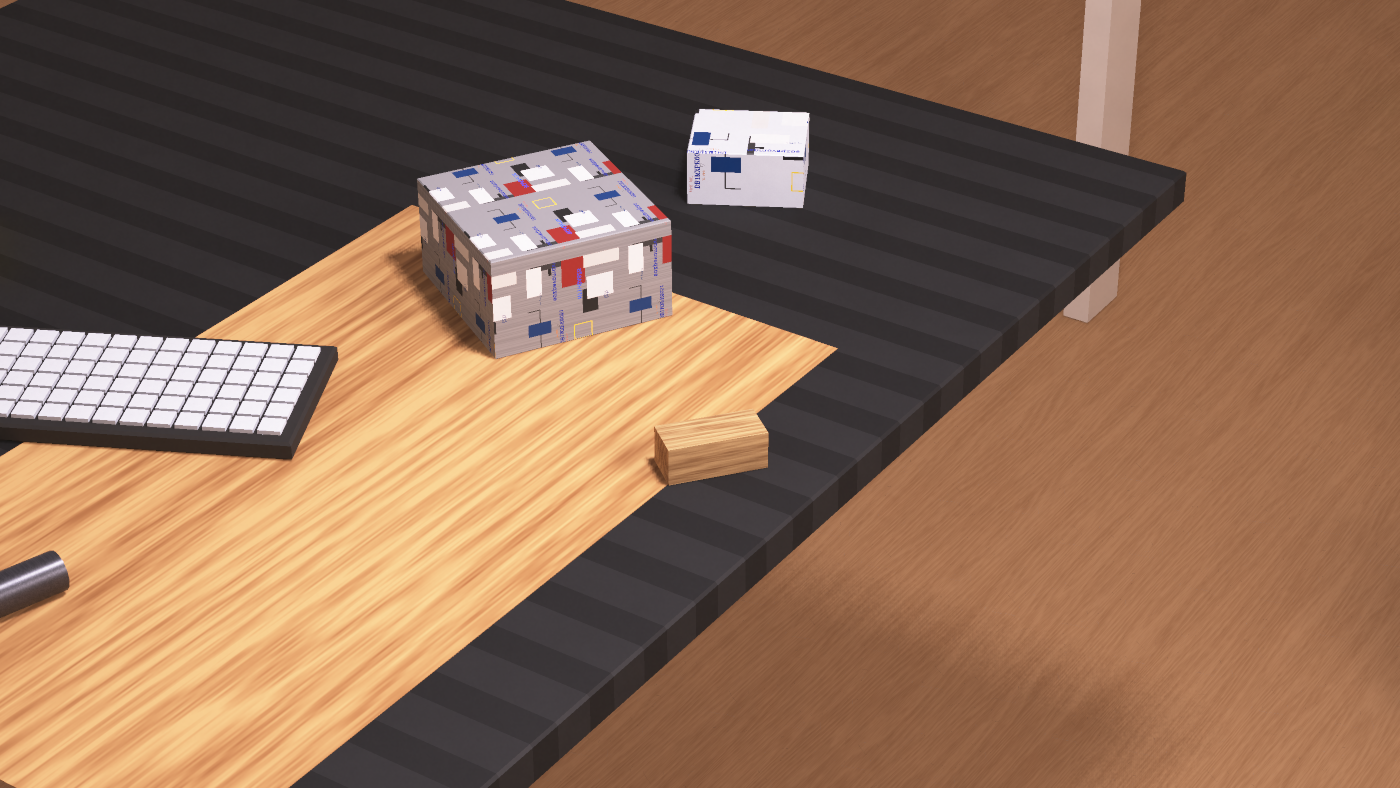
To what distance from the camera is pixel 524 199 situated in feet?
6.68

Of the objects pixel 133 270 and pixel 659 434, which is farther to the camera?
pixel 133 270

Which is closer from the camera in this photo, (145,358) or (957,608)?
(145,358)

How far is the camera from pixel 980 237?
7.055 feet

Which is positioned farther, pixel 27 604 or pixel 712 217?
pixel 712 217

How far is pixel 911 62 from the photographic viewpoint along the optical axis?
14.595 ft

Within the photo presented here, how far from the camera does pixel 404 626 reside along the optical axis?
1.73 m

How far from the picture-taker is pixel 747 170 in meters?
2.18

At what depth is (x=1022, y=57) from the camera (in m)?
4.46

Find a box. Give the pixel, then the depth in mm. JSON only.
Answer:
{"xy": [748, 158], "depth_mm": 2173}

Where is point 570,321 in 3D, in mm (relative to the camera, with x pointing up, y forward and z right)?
(52, 2013, -92)

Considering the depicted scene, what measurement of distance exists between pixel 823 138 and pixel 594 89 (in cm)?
21.1

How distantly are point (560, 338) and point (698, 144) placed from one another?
24.8 centimetres

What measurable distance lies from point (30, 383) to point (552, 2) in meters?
0.75

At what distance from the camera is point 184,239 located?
215.5 centimetres

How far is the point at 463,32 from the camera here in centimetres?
247.5

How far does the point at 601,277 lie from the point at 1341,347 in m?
1.92

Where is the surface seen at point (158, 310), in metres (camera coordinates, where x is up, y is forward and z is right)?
(0.061, 2.063, -0.396)
